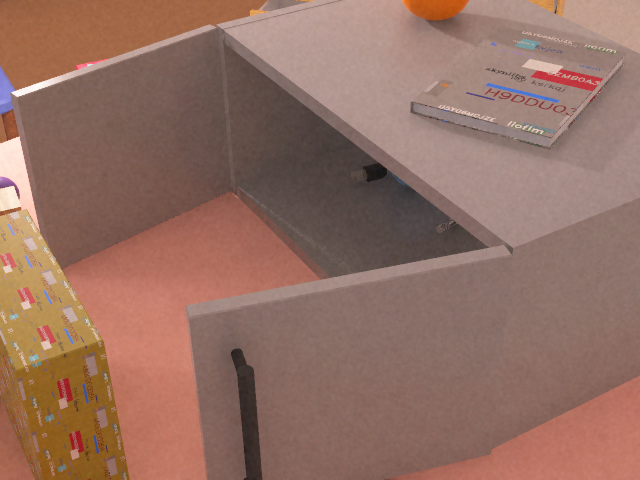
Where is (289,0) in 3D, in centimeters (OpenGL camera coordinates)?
(-8.2, 64.7, -271.5)

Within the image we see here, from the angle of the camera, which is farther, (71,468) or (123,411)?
(123,411)

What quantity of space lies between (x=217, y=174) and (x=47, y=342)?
46.1cm

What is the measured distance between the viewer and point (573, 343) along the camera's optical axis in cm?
80.3

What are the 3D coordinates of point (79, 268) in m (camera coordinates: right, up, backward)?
(-0.247, -0.029, -1.033)

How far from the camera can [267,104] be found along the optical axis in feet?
3.620

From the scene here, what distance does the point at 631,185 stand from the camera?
0.767 metres

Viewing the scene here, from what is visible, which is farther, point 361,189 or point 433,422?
point 361,189

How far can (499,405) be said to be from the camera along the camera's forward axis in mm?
791

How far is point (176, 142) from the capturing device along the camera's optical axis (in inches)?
41.73

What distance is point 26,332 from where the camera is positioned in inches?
27.43

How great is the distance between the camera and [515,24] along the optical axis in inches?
40.29

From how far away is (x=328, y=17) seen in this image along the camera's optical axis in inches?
41.27

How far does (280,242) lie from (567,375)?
0.361m

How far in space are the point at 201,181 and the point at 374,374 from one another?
0.451 metres

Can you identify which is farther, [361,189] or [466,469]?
[361,189]

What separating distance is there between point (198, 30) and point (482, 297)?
1.548 ft

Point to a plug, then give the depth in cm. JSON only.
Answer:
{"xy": [370, 173], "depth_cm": 112.6}
